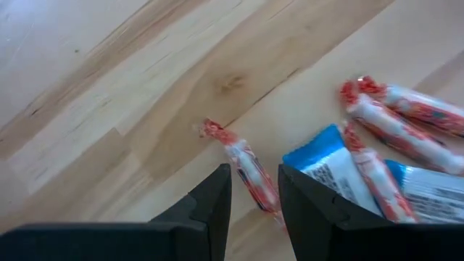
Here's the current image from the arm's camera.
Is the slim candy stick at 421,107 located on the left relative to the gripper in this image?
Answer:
no
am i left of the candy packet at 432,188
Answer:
yes
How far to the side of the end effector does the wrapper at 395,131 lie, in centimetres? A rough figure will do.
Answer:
The left/right gap between the gripper fingers and the wrapper at 395,131 measures 7 cm to the right.
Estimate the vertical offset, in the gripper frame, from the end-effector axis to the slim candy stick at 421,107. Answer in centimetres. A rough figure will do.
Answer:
The up/down offset of the slim candy stick at 421,107 from the tool axis, in the end effector's frame, is 3 cm up.
